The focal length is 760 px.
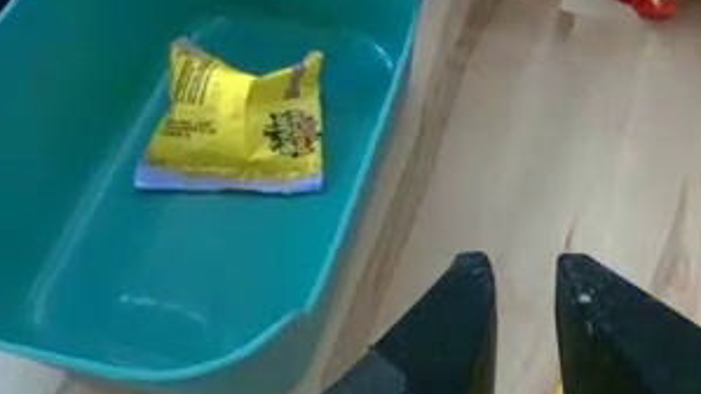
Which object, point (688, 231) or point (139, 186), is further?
point (139, 186)

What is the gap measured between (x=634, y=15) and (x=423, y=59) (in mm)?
107

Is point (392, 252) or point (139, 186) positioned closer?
point (392, 252)

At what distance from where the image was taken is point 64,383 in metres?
0.304

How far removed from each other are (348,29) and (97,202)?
0.439 ft

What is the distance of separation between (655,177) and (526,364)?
99mm

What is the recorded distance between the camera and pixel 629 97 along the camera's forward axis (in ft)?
1.083

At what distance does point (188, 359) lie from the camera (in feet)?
0.973

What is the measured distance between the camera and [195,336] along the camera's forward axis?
301mm

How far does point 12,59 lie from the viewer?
301 mm

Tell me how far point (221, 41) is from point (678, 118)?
0.217 metres

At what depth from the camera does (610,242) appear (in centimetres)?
29.7

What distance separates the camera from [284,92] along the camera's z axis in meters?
0.331

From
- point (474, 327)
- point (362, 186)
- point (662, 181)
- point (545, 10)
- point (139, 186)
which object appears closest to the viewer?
point (474, 327)

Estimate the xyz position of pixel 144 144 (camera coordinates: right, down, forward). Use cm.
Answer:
(-8.9, -2.4, 34.9)

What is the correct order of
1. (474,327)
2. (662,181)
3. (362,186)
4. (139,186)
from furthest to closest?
(139,186), (662,181), (362,186), (474,327)

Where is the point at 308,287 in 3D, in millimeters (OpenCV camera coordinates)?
(-15, 35, 305)

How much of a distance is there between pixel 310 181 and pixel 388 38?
7.9 centimetres

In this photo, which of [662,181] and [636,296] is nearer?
[636,296]

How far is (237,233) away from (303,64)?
78 mm

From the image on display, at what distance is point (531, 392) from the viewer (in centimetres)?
27.3

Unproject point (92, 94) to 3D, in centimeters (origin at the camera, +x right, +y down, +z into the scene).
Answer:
(-10.8, -4.4, 33.8)

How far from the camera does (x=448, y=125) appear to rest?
13.29 inches
